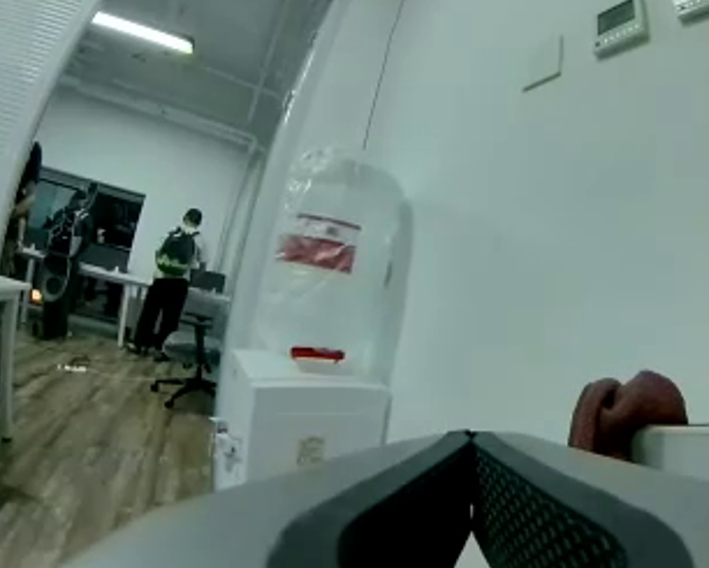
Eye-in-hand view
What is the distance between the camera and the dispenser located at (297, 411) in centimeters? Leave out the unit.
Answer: 63.7
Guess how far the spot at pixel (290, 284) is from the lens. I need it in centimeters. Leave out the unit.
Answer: 70.5
